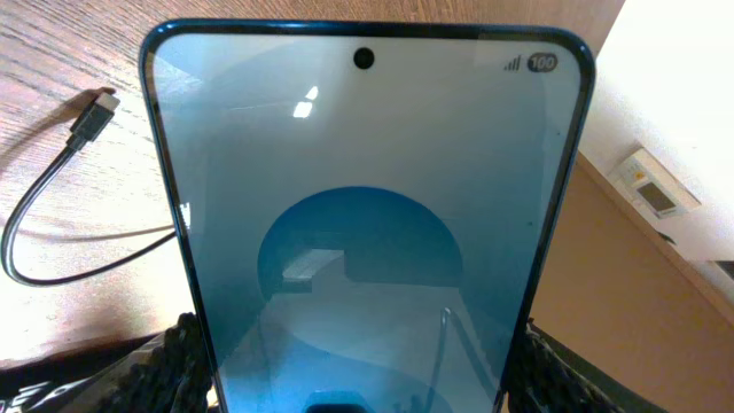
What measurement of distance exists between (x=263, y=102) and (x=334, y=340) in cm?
5.7

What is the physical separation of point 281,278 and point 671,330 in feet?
2.990

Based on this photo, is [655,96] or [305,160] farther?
[655,96]

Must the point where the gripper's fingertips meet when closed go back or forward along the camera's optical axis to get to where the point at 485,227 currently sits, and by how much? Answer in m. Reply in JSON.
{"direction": "back", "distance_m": 0.017}

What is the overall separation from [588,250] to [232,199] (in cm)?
88.0

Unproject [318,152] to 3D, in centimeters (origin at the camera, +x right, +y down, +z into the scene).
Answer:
(-1.0, -1.1, 7.3)

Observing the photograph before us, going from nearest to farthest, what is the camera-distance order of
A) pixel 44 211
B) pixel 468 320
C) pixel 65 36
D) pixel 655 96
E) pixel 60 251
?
pixel 468 320, pixel 65 36, pixel 44 211, pixel 60 251, pixel 655 96

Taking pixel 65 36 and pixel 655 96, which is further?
pixel 655 96

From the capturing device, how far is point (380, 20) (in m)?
0.238

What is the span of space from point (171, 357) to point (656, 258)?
3.047 ft

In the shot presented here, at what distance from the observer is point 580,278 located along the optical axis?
78.7 centimetres

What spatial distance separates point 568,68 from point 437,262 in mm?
45

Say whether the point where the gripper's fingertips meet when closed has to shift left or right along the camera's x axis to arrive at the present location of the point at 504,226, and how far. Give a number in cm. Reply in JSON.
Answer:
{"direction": "right", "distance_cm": 3.0}

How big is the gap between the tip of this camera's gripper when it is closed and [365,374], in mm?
9

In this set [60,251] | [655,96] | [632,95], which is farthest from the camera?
[632,95]

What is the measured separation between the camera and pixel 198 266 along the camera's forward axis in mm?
82

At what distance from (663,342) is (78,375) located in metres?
0.965

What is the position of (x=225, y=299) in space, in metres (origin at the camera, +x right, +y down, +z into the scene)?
(-0.033, 0.021, 0.085)

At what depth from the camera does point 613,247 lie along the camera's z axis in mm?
781

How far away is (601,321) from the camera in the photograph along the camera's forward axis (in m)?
0.759

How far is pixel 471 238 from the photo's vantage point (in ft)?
0.261

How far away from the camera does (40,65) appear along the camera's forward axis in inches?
6.04

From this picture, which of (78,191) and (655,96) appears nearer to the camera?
(78,191)

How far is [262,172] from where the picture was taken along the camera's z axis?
74 millimetres

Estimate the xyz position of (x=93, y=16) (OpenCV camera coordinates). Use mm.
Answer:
(-111, -77, 149)

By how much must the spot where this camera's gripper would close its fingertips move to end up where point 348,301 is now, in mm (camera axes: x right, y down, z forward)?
(-4, -12, -9)

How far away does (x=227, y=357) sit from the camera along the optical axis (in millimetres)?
91
